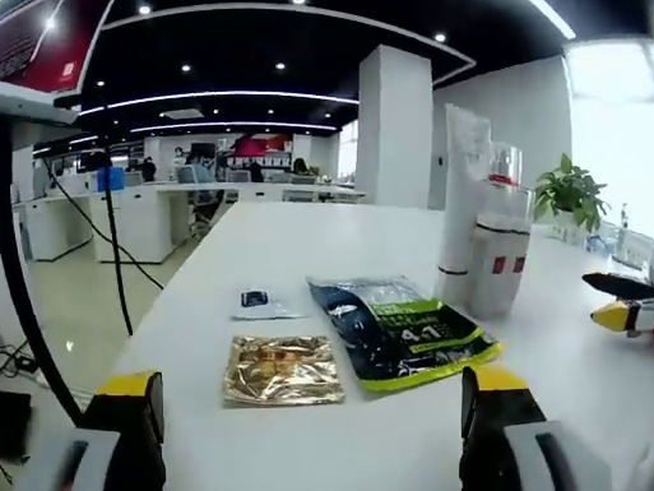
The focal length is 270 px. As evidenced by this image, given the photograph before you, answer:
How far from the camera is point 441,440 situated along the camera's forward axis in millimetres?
88

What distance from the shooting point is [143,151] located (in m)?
4.288

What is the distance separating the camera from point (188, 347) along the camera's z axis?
0.472 ft

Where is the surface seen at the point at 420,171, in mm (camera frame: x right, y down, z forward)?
(1042, -818, 2793)

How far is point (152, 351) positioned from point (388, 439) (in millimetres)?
142

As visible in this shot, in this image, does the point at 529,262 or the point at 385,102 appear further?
the point at 385,102

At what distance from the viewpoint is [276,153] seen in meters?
4.985

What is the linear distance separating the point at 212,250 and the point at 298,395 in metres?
0.277

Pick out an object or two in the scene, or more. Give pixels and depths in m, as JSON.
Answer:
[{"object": "tall white tube", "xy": [460, 202], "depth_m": 0.216}, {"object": "green pouch", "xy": [404, 332], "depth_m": 0.182}, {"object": "bottle", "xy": [500, 245], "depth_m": 0.197}, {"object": "gold sachet", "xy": [282, 369], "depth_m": 0.137}, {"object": "white counter", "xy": [270, 464], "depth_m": 0.076}, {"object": "small white packet", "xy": [260, 302], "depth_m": 0.215}]

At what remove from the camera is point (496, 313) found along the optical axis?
0.208 m

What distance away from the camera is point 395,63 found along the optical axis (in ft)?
8.127

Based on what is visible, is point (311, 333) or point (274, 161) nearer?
point (311, 333)

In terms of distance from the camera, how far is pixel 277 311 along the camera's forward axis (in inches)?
7.99

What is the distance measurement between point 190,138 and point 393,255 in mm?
5523

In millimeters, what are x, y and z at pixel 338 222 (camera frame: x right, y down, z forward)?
(27, -52, 616)

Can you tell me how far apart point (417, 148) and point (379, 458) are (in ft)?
10.032

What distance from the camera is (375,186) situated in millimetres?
2785

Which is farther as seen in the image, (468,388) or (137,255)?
(137,255)
